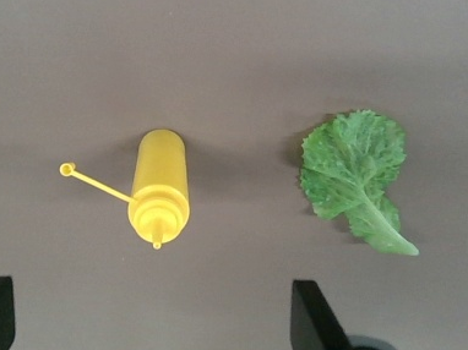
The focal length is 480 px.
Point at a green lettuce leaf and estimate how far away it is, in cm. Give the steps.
Position in the image: (354, 170)
Edges: (347, 112), (361, 239)
Apparent span = sqrt((361 - 347)^2 + (239 - 112)^2) = 128 px
Actual span ≈ 13.9 cm
Distance = focal length * actual span / apparent span = 480 * 13.9 / 128 = 52.1 cm
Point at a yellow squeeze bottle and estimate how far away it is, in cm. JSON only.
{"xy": [161, 196], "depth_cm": 35.5}
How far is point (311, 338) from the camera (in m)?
0.12
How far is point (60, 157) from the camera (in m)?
0.49
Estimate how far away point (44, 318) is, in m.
0.55
